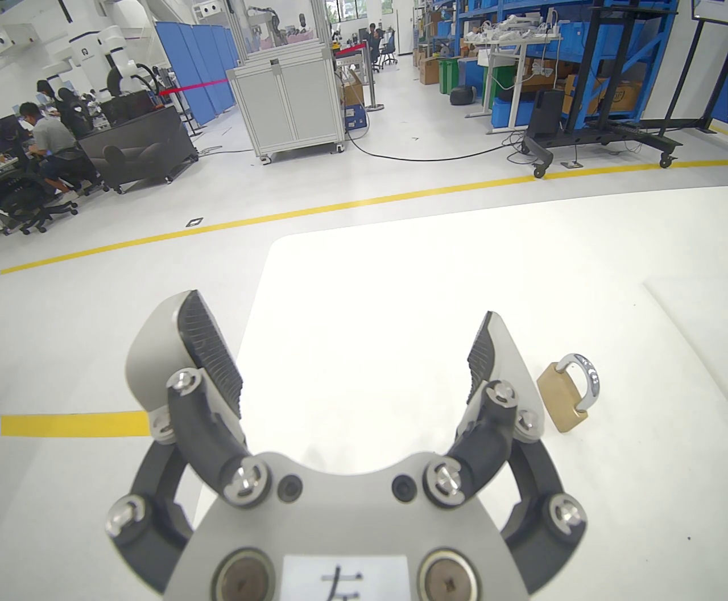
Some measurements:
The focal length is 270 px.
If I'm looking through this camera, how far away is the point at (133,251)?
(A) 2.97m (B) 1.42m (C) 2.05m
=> (C) 2.05m
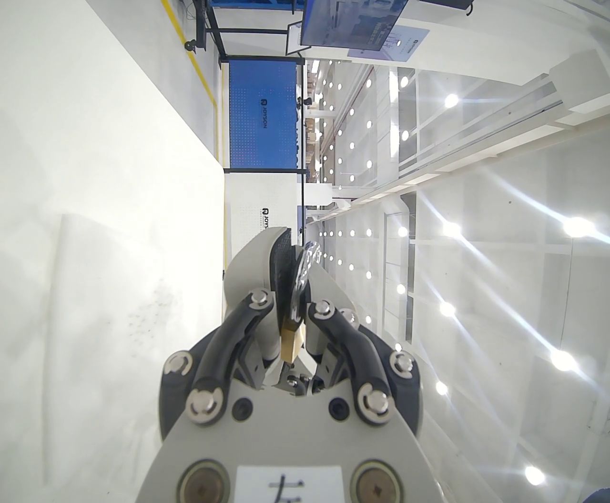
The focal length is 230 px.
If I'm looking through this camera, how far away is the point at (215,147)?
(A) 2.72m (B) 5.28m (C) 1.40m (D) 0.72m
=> (A) 2.72m
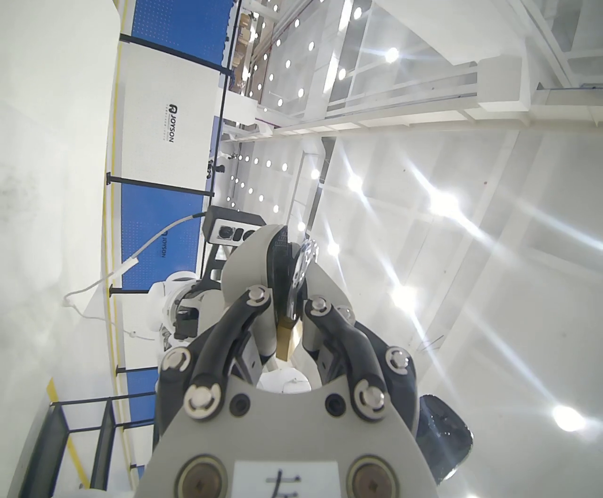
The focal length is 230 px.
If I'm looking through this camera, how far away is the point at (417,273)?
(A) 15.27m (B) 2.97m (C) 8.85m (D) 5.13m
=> (D) 5.13m
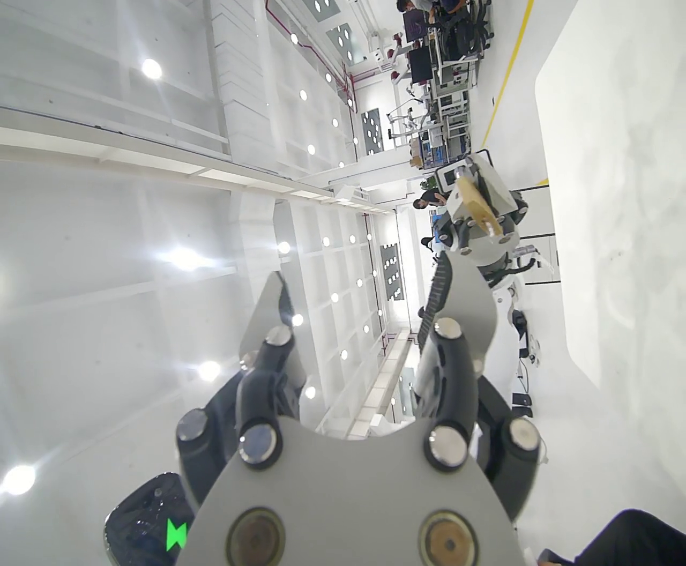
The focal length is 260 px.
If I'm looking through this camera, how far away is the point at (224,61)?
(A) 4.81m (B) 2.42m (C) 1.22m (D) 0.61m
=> (A) 4.81m
